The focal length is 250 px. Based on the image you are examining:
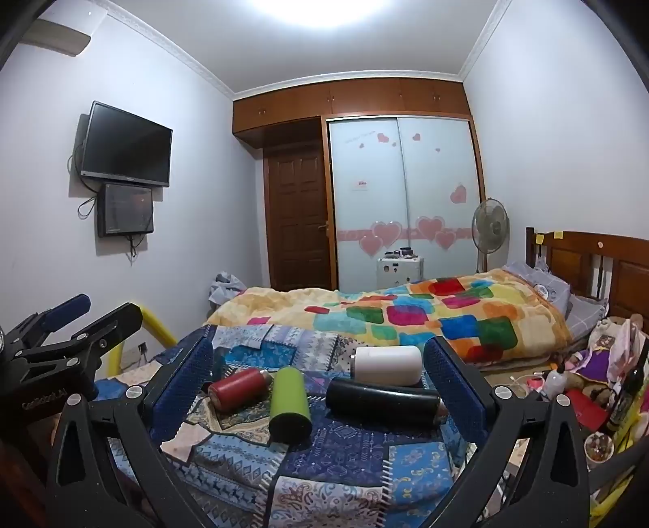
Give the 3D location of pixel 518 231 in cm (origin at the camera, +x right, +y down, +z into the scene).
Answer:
(153.5, -28.9, 143.7)

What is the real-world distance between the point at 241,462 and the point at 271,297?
89.0cm

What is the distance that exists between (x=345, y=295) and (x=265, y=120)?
6.760 feet

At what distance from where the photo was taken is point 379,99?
6.614ft

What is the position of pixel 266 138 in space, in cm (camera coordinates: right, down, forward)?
(-60.7, -155.9, 266.5)

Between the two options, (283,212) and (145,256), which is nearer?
(145,256)

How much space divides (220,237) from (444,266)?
7.004ft

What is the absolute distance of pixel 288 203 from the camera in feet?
9.933

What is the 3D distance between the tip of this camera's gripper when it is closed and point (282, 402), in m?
0.282

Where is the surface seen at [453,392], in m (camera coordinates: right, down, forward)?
(0.054, 0.048, 0.079)

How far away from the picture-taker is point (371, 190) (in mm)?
2237

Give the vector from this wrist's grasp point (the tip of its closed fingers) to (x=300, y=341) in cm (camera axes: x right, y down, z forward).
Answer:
(-5.2, 18.9, 63.5)

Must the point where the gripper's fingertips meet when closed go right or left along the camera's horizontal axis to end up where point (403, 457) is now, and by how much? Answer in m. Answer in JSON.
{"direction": "right", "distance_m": 0.121}

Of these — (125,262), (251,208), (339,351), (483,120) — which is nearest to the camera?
(339,351)

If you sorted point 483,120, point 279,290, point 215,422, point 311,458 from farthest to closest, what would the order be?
1. point 279,290
2. point 483,120
3. point 215,422
4. point 311,458

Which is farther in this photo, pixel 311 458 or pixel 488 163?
pixel 488 163

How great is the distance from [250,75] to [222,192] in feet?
4.206

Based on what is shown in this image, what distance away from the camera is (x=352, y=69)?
191.8cm

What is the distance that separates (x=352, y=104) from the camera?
2.081 m

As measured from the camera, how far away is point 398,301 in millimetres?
1032

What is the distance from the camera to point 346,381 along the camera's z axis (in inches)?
15.70

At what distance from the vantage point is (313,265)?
306.9 centimetres

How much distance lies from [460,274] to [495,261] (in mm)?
379

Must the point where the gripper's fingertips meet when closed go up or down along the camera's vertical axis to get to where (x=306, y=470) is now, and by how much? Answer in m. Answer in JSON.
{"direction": "down", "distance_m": 0.234}

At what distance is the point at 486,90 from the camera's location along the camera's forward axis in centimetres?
136.4

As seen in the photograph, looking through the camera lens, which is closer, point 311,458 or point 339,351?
point 311,458

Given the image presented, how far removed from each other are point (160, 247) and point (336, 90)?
2.182 meters
